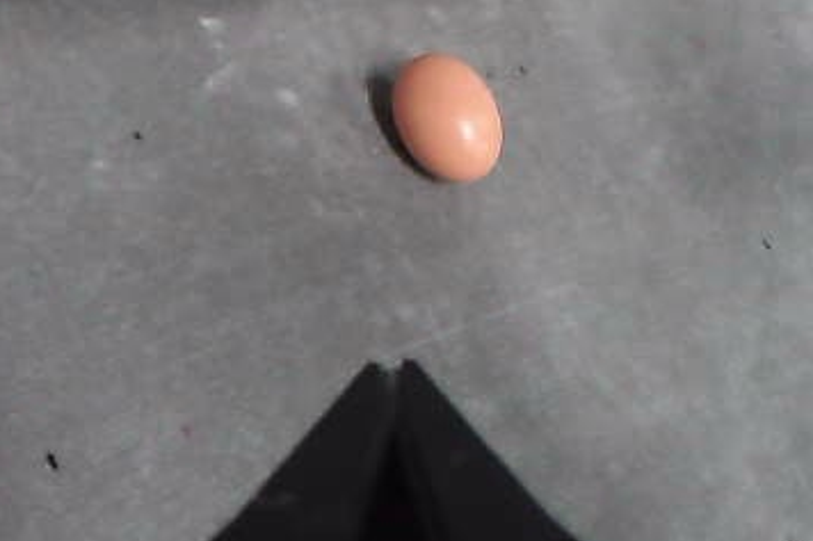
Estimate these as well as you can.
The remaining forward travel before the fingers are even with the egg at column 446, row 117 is 310 mm.
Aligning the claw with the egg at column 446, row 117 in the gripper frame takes 21 mm to the right and 73 mm down.
